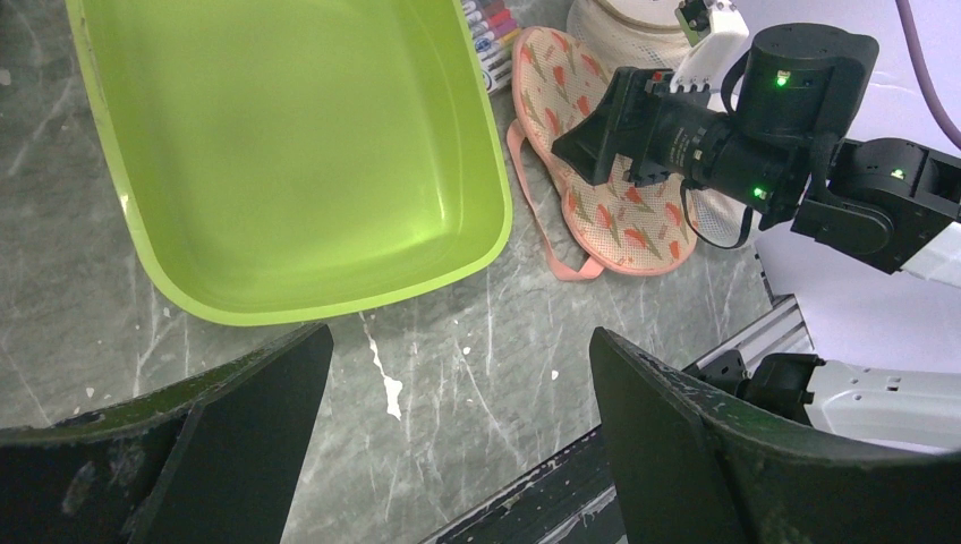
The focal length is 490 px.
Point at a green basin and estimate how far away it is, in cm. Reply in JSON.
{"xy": [302, 144], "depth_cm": 41.8}
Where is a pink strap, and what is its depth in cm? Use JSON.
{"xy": [592, 269], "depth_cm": 54.9}
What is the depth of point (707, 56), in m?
0.373
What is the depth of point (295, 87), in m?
0.423
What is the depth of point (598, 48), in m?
0.576
